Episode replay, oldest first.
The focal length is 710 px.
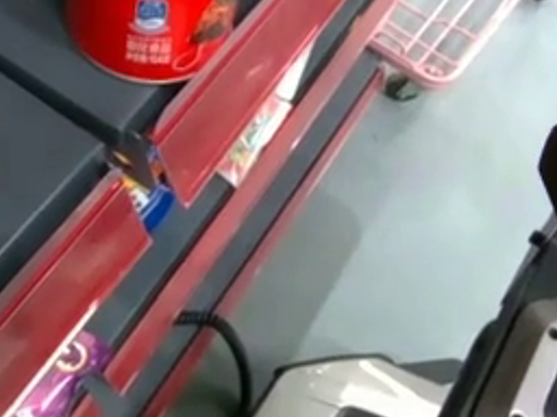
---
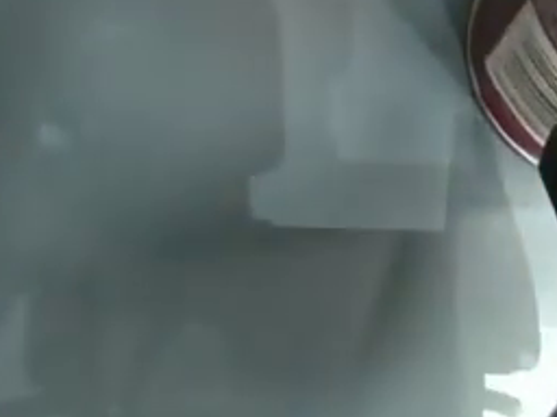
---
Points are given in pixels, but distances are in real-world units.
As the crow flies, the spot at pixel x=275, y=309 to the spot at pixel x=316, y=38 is 65mm.
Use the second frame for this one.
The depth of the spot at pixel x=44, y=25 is 178mm.
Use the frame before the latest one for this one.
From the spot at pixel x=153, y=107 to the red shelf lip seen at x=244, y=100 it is 51mm.
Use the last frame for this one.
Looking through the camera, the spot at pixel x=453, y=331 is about 159mm away.
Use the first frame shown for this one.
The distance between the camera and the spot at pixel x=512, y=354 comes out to 428mm.
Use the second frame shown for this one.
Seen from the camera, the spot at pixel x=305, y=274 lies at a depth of 163mm.
